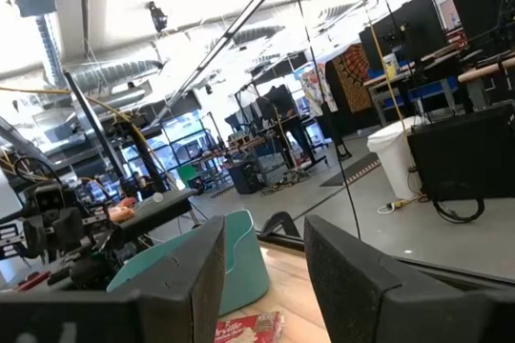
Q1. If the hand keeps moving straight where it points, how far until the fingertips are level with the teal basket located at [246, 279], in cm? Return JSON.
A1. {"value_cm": 31.3}

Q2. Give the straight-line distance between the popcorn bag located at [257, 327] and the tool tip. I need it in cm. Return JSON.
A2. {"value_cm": 38.9}

